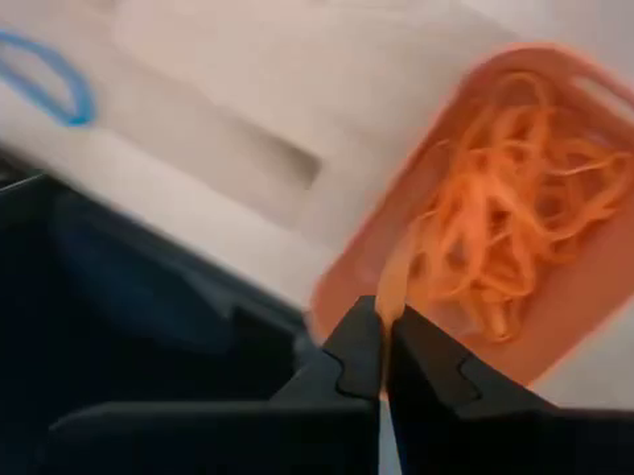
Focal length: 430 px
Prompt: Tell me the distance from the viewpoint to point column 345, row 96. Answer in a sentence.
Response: Point column 345, row 96 appears at a camera distance of 0.213 m.

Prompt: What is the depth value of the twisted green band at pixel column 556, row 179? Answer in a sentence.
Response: I don't see the twisted green band anywhere in the frame.

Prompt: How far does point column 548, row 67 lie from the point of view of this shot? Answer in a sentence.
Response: Point column 548, row 67 sits 0.152 m from the camera.

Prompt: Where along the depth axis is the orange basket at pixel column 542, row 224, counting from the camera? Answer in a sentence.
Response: The image puts the orange basket at pixel column 542, row 224 at a depth of 0.186 m.

